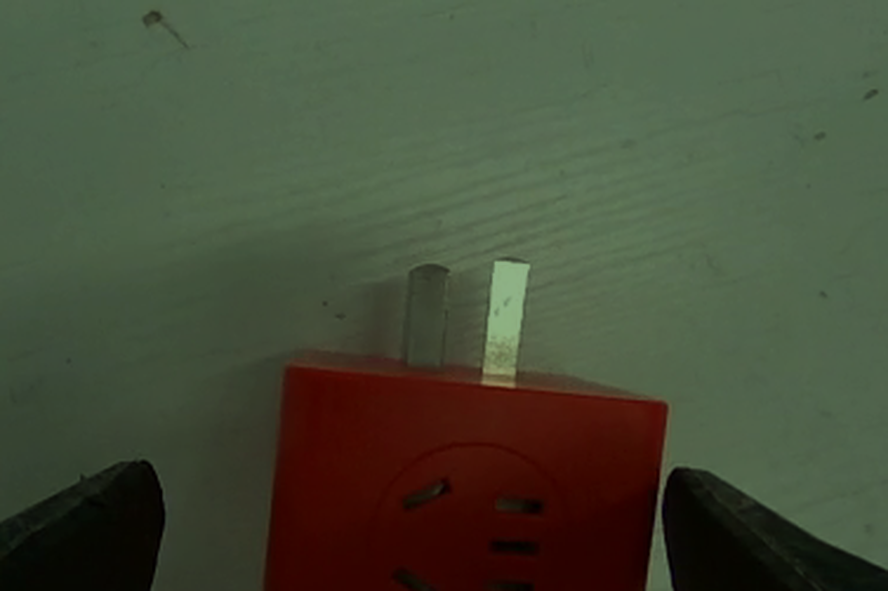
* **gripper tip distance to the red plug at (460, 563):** 1.7 cm
